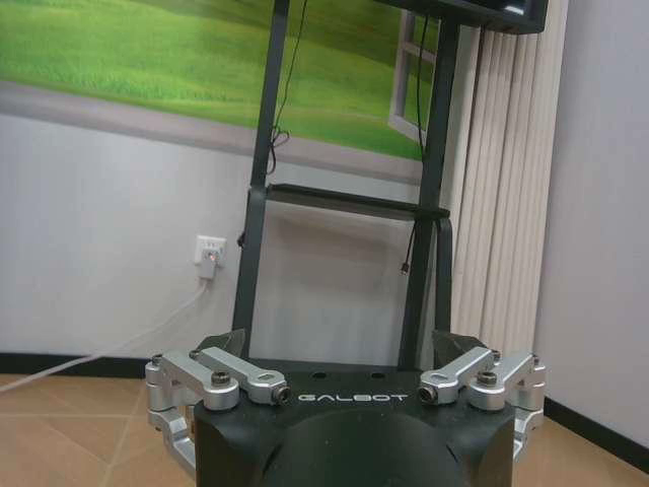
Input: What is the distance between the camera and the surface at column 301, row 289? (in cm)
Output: 126.2 centimetres
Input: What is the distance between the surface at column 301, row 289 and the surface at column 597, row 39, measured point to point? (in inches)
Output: 48.4 inches
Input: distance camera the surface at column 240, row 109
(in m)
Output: 1.186 metres
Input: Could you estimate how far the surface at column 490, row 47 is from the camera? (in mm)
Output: 1244 millimetres
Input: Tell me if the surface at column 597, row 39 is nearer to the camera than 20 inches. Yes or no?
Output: no
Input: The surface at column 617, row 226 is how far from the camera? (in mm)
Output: 1120 millimetres
